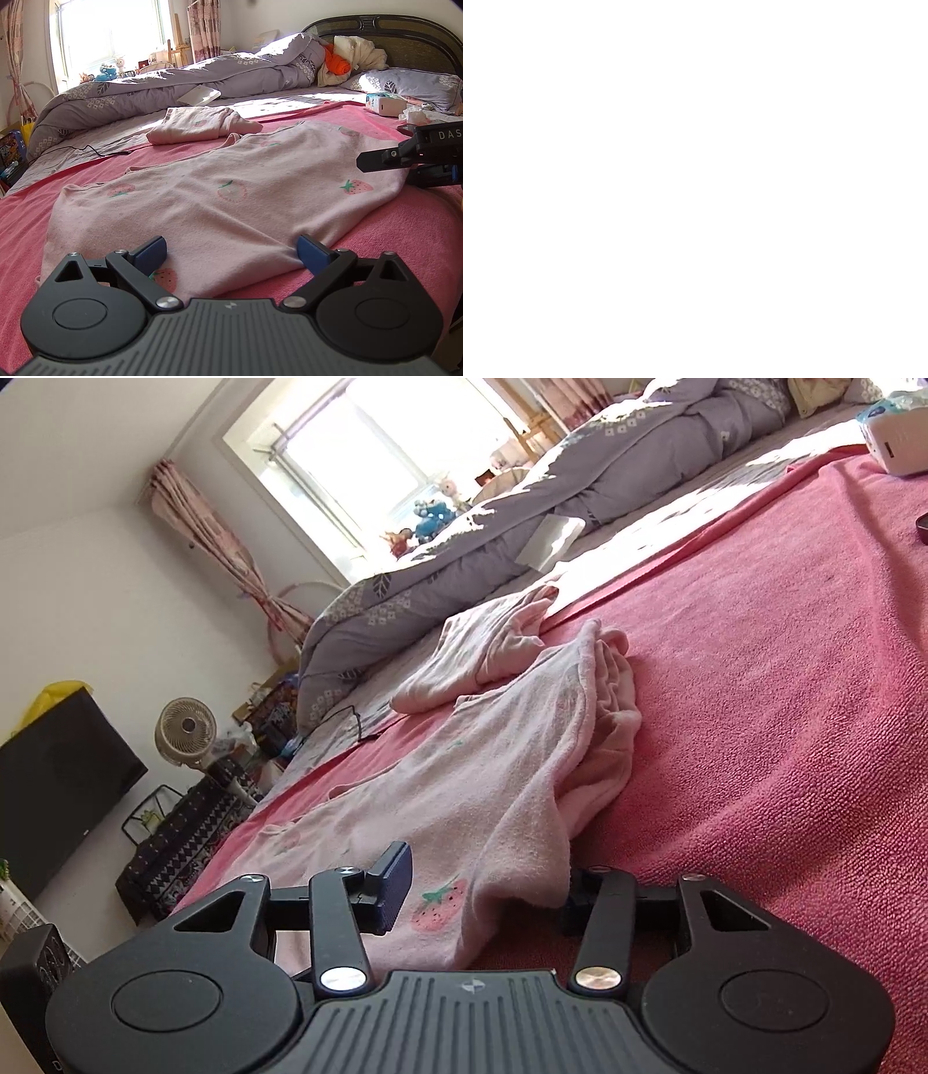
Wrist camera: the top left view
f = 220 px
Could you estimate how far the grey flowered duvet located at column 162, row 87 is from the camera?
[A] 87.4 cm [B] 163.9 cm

[A]

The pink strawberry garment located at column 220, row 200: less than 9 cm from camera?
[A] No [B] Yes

[A]

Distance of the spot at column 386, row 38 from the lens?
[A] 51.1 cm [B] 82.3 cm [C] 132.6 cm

[B]

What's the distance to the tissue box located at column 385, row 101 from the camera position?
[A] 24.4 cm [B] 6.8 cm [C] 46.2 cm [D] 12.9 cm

[C]

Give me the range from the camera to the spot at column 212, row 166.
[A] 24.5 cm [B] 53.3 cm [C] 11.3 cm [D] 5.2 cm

[A]

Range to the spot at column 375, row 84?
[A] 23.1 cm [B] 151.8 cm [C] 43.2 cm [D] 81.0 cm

[D]

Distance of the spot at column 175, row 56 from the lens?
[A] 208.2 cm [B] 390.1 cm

[A]

